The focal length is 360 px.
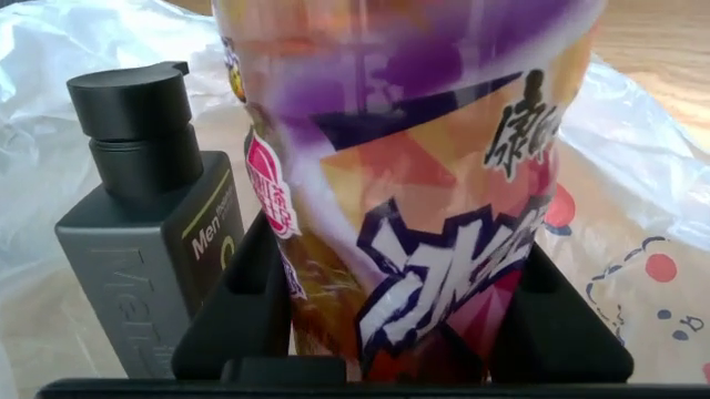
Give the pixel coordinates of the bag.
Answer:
(44, 67)

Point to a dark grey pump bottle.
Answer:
(144,255)

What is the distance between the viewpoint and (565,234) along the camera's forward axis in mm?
167

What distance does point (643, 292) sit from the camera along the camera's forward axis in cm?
14.9

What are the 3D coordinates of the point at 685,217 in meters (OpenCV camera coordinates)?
(0.115, 0.006, 0.125)

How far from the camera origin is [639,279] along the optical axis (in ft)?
0.494

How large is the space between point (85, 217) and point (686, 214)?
19.8 cm

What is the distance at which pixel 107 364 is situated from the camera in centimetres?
16.5

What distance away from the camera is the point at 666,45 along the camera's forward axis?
0.246 m

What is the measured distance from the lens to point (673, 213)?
0.413ft

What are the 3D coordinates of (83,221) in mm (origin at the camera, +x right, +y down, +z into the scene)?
(-82, 6, 110)

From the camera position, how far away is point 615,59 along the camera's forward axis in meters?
0.261

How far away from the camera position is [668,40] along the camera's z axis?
0.244 meters
